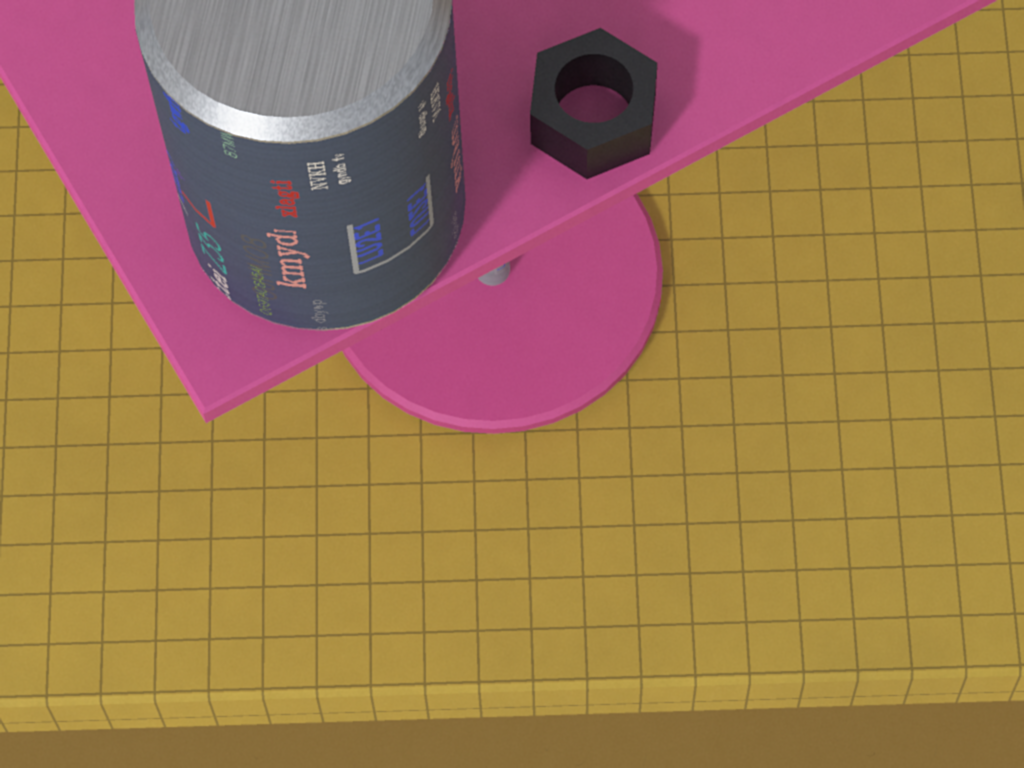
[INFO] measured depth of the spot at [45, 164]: 102.8 centimeters.
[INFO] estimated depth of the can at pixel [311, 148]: 68.3 centimeters.
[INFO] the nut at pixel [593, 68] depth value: 79.7 centimeters.
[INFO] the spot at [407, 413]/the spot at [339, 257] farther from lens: The spot at [407, 413].
